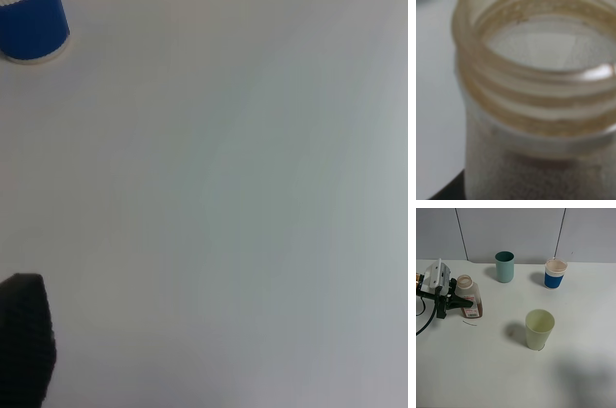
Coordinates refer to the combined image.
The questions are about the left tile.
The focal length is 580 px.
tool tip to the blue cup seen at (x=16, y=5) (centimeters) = 39.4
